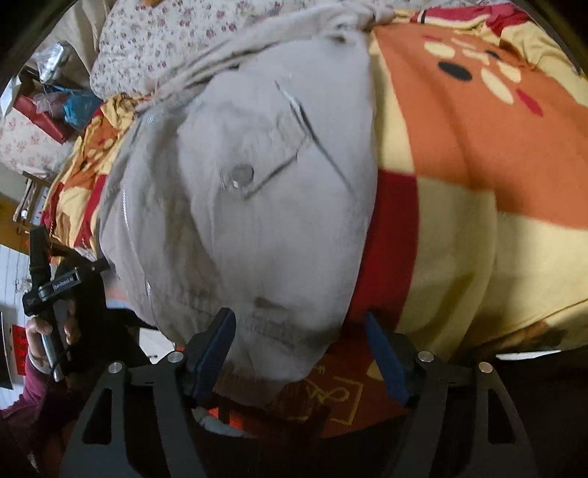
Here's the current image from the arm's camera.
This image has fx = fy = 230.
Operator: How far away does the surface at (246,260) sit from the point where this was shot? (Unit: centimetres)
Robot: Roughly 13.4 cm.
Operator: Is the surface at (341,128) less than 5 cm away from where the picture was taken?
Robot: Nope.
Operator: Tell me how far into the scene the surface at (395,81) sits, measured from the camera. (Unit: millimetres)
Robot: The surface at (395,81) sits about 114 mm away.
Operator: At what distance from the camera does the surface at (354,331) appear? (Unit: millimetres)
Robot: 118 mm, roughly.
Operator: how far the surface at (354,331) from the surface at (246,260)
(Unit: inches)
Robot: About 3.0 in, straight-line.
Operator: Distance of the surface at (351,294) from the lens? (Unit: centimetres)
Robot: Approximately 11.6 cm.
